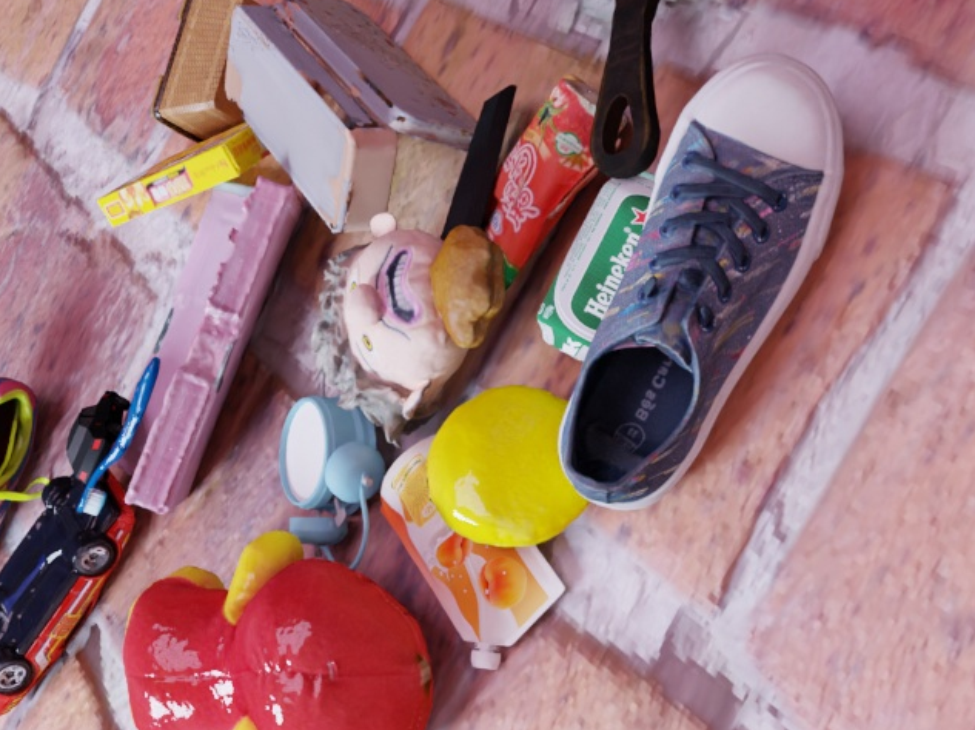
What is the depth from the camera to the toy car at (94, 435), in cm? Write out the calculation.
Edges: (119, 394), (71, 474)
Physical size parallel to the image plane ≈ 6.7 cm
Size in pixels = √((119 − 71)² + (474 − 394)²) = 93 px
Focal length ≈ 1410 px
Depth = focal length × physical size ÷ size in pixels = 1410 × 6.7 ÷ 93 = 101.6 cm
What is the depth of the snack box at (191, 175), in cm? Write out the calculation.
Edges: (103, 216), (260, 143)
Physical size parallel to the image plane ≈ 12.8 cm
Size in pixels = √((260 − 103)² + (216 − 143)²) = 173 px
Depth = focal length × physical size ÷ size in pixels = 1410 × 12.8 ÷ 173 = 104.3 cm
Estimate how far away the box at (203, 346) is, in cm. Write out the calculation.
Edges: (265, 179), (135, 506)
Physical size parallel to the image plane ≈ 24.5 cm
Size in pixels = √((265 − 135)² + (506 − 179)²) = 352 px
Depth = focal length × physical size ÷ size in pixels = 1410 × 24.5 ÷ 352 = 98.1 cm
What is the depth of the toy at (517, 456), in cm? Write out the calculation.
Edges: (507, 385), (507, 548)
Physical size parallel to the image plane ≈ 8.6 cm
Size in pixels = 548 − 385 = 163 px
Depth = focal length × physical size ÷ size in pixels = 1410 × 8.6 ÷ 163 = 74.4 cm
